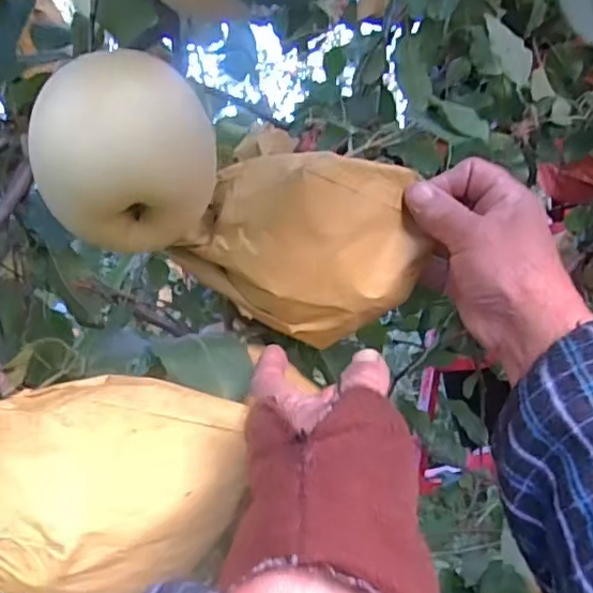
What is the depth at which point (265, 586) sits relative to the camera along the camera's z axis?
0.189 metres

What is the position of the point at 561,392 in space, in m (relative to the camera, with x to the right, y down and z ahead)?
(0.100, 0.036, 0.237)

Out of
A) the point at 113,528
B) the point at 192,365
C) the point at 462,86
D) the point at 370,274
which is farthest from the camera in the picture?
the point at 462,86

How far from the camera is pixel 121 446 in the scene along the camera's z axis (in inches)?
9.45

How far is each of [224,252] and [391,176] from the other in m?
0.099

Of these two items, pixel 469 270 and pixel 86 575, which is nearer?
pixel 86 575

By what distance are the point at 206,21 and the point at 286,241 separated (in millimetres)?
642

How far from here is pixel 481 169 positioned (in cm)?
33.7

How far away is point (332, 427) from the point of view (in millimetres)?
213

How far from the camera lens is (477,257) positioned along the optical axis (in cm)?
30.0

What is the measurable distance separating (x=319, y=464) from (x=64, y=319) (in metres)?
0.501

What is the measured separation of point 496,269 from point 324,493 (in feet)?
0.494

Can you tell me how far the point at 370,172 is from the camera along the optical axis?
1.069ft

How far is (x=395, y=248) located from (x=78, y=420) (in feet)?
0.612

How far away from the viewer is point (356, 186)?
0.318m

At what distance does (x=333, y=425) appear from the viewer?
21.4 cm

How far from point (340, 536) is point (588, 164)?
932 millimetres

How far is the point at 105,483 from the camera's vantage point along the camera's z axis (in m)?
0.235

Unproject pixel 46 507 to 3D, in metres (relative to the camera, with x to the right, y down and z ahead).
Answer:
(-0.089, 0.075, 0.225)

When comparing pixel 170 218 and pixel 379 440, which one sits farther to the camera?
pixel 170 218

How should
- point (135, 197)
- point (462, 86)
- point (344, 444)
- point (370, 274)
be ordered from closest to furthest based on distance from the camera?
point (344, 444), point (135, 197), point (370, 274), point (462, 86)

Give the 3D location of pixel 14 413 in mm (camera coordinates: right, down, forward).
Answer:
(-102, 42, 227)
